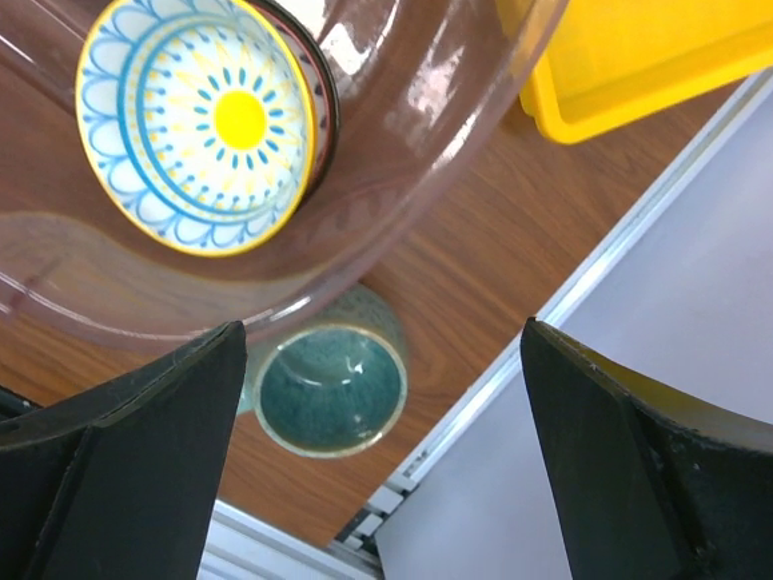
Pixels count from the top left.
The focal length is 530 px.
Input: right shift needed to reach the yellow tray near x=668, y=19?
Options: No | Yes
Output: Yes
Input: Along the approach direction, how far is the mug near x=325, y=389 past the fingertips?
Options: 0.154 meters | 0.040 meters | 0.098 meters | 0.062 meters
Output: 0.098 meters
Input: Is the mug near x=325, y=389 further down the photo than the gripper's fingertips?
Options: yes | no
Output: yes
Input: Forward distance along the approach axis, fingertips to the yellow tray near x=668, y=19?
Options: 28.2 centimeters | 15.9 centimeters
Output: 28.2 centimeters
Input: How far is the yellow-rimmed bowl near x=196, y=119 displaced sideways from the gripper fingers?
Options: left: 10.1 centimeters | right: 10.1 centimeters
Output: left: 10.1 centimeters
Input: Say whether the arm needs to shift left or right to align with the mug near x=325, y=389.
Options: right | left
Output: left
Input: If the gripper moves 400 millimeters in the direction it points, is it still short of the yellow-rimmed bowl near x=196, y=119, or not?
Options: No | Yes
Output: No
